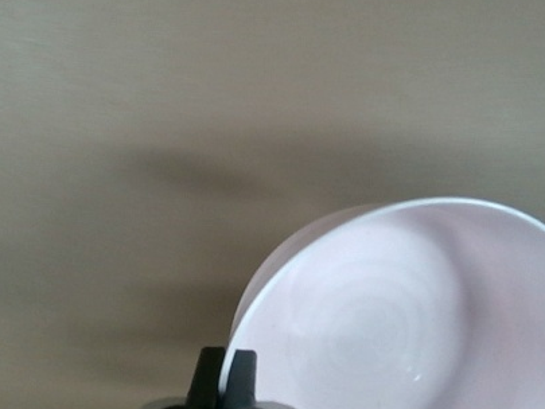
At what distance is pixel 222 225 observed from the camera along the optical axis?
260 millimetres

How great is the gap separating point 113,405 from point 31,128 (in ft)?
0.479

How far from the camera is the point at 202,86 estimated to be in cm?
24.7

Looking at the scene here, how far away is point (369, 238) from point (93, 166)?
0.453 feet

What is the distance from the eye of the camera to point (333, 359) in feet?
0.619

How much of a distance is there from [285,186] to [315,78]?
0.055 m

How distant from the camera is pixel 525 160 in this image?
11.03 inches

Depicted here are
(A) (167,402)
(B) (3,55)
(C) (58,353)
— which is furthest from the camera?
(C) (58,353)

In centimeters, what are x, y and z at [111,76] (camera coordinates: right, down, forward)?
(-7.5, -6.0, 23.9)

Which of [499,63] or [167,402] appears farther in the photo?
[499,63]

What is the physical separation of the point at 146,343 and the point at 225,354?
123 mm

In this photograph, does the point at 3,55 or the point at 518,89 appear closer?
the point at 3,55

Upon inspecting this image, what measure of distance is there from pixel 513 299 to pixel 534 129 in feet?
0.461

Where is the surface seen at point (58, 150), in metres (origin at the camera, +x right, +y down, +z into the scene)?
(-0.100, -0.026, 0.241)

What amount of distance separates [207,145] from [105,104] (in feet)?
0.168

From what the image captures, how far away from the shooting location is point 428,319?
0.188 meters

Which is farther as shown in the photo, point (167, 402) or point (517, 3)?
point (517, 3)

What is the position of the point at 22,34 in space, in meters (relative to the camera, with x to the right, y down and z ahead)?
(-0.113, -0.077, 0.230)

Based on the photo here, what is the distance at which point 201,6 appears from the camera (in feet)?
0.788

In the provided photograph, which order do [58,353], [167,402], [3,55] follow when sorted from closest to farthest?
1. [167,402]
2. [3,55]
3. [58,353]

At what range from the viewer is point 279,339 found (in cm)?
18.2

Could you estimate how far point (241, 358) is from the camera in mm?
154

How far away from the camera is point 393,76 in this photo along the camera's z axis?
0.261m
